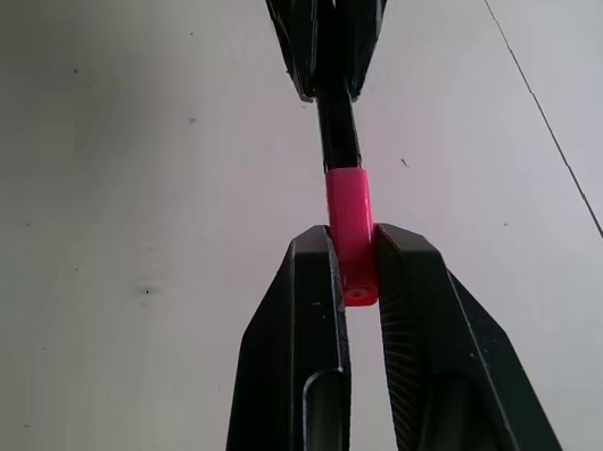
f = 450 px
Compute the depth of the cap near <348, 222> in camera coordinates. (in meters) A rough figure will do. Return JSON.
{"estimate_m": 0.10}
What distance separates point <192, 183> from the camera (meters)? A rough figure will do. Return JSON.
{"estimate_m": 0.20}
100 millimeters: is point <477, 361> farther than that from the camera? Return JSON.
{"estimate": false}
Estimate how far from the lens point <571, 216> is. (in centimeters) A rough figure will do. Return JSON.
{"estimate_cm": 25}
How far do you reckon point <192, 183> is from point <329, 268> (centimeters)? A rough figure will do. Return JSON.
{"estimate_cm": 14}
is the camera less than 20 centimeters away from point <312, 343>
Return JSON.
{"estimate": true}
